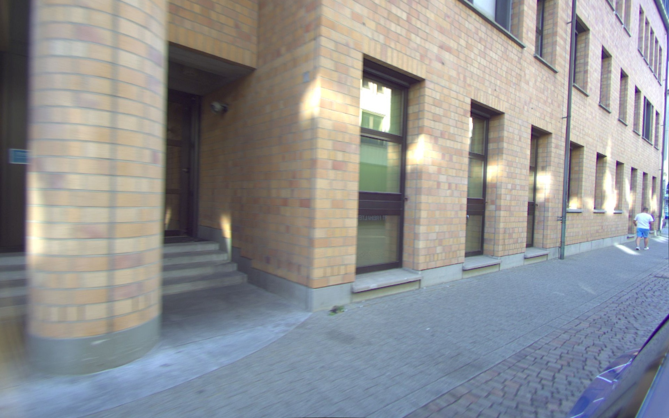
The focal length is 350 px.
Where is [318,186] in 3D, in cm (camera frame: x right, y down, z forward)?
(-15, -23, 444)

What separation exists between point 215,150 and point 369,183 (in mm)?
3161

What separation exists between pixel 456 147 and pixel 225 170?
434cm

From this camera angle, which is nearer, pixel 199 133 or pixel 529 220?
pixel 199 133

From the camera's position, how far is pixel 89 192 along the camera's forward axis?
2.76 meters

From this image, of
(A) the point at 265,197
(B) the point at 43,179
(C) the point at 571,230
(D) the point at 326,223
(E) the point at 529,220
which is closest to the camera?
(B) the point at 43,179

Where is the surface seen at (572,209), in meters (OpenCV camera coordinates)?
(7.44, 0.12, 10.62)

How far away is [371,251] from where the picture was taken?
5922 millimetres

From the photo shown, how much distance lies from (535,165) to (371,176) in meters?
6.63

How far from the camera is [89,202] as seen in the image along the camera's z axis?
108 inches

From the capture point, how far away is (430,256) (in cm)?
604

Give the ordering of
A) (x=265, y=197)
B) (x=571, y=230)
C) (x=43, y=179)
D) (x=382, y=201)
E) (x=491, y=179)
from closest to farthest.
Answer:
(x=43, y=179)
(x=265, y=197)
(x=382, y=201)
(x=491, y=179)
(x=571, y=230)

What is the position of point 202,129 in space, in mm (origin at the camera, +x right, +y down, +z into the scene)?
(-2683, -1522, 7260)

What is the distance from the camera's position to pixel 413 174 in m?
6.02

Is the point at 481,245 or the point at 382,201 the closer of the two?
the point at 382,201

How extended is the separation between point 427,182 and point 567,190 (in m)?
8.85

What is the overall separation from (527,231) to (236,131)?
7245 mm

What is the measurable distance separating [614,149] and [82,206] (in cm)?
1729

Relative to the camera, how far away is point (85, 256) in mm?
2751

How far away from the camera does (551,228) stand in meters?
9.71

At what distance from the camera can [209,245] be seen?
21.2 feet

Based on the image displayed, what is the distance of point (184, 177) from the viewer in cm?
748
